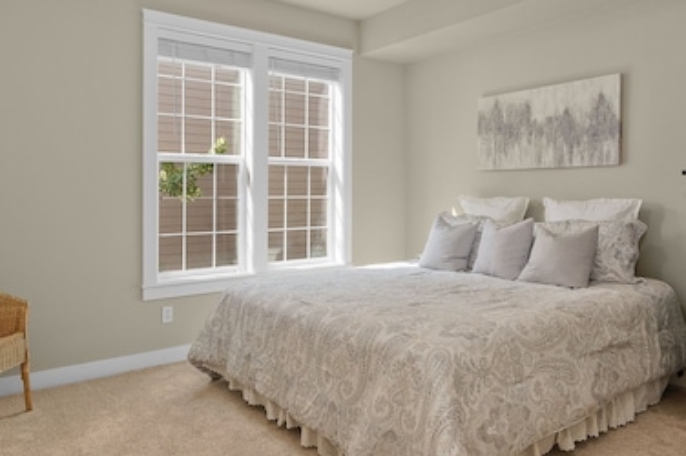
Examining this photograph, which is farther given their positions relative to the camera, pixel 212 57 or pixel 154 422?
pixel 212 57

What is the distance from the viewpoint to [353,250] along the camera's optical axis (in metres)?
5.12

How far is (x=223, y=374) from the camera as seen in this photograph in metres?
3.51

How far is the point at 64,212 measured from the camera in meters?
3.78

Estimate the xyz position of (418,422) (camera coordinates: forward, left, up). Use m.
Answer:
(2.13, -0.28, -0.71)

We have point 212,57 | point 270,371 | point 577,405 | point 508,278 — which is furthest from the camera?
point 212,57

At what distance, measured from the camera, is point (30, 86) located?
3.63 m

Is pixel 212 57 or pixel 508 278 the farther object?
pixel 212 57

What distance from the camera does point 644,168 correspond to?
139 inches

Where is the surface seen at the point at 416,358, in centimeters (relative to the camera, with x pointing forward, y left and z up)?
(222, -29, -50)

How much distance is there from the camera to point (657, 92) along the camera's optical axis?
3.44 m

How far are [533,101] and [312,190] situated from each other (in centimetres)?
198

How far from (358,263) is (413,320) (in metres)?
2.63

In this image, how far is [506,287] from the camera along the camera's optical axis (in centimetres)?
320

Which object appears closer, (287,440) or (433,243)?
(287,440)

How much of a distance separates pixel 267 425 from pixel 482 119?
2878 mm

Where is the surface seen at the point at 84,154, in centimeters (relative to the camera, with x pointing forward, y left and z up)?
(383, 164, 48)

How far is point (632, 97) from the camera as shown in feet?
11.8

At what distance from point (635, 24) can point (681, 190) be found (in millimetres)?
1113

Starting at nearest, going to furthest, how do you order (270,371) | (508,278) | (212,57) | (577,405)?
(577,405) → (270,371) → (508,278) → (212,57)

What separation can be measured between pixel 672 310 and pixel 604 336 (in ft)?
2.39

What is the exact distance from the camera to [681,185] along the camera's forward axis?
3.35 metres

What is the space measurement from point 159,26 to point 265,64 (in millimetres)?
825
